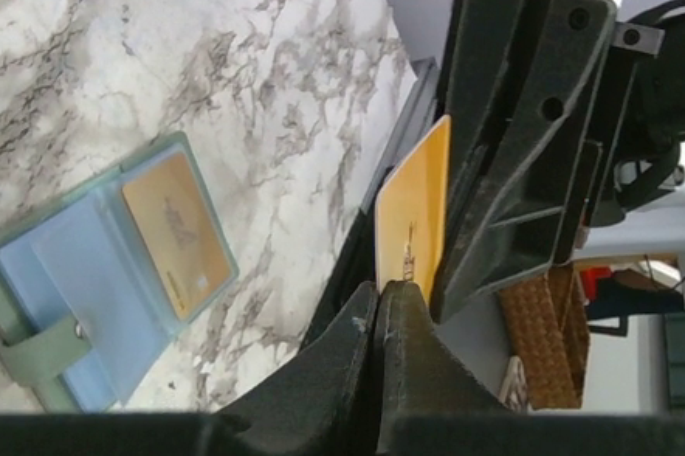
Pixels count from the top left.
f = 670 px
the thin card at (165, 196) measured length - 8.7 cm.
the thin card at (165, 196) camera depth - 38.3 cm.
